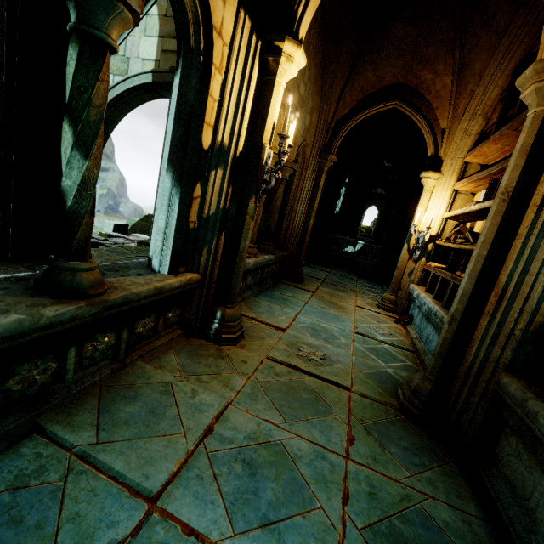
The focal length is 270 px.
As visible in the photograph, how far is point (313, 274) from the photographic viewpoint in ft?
29.0

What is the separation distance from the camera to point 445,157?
5676 millimetres

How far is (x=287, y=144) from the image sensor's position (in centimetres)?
292

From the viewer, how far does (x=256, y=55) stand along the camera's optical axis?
2596 mm

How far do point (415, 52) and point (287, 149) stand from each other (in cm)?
477

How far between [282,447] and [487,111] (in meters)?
6.38

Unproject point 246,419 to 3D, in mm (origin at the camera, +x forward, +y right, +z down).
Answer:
(2182, -208, 1183)

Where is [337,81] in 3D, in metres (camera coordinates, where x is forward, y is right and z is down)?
(5.78, 1.38, -4.06)

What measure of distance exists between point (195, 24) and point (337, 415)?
11.6 ft

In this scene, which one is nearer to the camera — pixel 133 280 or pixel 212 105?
pixel 133 280

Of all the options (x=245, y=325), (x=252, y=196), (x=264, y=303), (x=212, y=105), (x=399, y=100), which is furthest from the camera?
(x=399, y=100)

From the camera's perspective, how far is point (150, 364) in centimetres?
256

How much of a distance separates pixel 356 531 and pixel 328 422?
0.83 metres

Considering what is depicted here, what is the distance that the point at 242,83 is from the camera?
8.66 ft

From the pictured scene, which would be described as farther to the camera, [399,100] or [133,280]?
[399,100]

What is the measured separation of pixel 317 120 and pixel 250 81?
4.01 metres

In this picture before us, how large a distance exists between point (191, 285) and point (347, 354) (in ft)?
7.41

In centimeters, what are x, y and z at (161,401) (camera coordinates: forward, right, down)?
(210, -85, 100)

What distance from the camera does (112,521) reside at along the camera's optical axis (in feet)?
4.39

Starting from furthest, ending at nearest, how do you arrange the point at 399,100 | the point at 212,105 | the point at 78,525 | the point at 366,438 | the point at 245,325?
the point at 399,100 → the point at 245,325 → the point at 212,105 → the point at 366,438 → the point at 78,525

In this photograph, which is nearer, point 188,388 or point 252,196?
point 188,388

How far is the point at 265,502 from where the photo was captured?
160 centimetres

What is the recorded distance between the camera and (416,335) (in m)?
4.97
